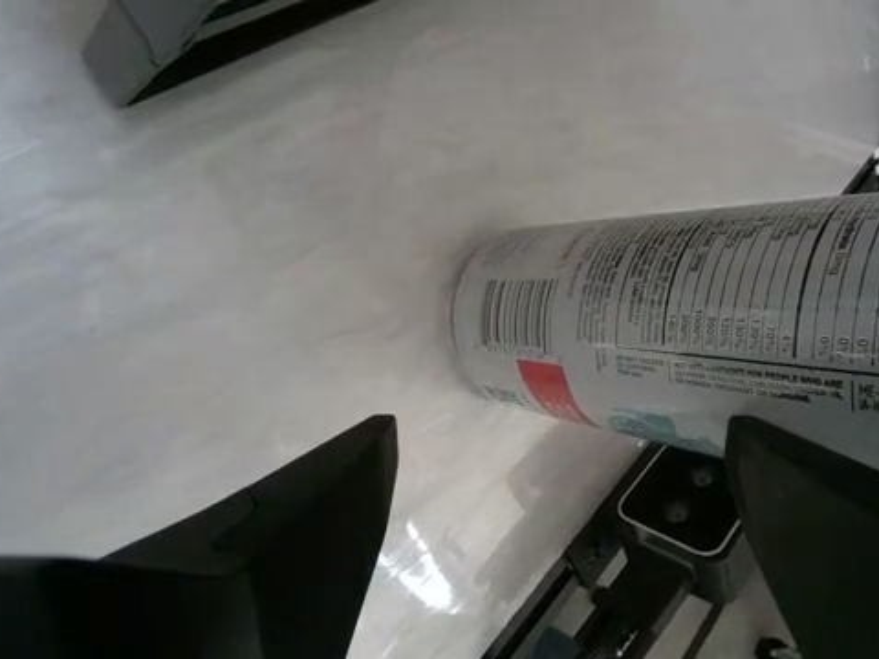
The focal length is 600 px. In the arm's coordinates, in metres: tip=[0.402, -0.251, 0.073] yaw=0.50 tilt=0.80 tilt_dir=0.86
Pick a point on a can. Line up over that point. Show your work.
Can: at (863, 319)
Going straight down, the gripper lands at: (353, 387)
Error right in the image ~ 0.027 m
Error up in the image ~ 0.023 m
Image right, in the arm's axes = (cos(yaw), sin(yaw)) = (cos(0.50), sin(0.50)) = (0.878, 0.479)
Image up, in the arm's axes = (-sin(yaw), cos(yaw)) = (-0.479, 0.878)
Move = error right * image right + error up * image up = 0.027 * (0.878, 0.479) + 0.023 * (-0.479, 0.878) = (0.013, 0.033) m
Goal = tip + move = (0.402, -0.251) + (0.013, 0.033) = (0.415, -0.218) m
Distance to move = sqrt(0.013**2 + 0.033**2) = 0.035 m
Already lined up (within 0.02 m)? 0.035 >= 0.02, so no
